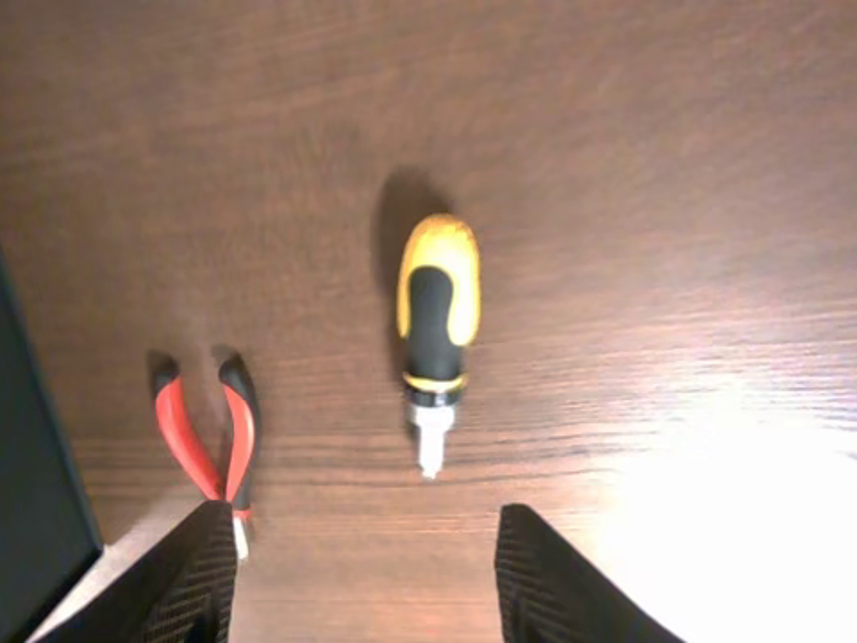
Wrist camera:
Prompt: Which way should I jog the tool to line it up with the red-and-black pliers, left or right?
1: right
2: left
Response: 2

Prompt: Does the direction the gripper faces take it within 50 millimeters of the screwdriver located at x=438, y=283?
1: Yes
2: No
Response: 1

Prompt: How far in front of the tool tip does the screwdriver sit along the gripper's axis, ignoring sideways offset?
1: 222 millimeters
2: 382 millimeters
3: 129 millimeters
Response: 3

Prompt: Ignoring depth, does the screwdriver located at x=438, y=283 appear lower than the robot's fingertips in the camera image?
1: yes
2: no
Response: 2

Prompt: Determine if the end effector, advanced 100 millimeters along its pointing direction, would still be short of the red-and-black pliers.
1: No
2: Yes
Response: 2

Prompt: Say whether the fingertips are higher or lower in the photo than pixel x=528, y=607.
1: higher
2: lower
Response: 1

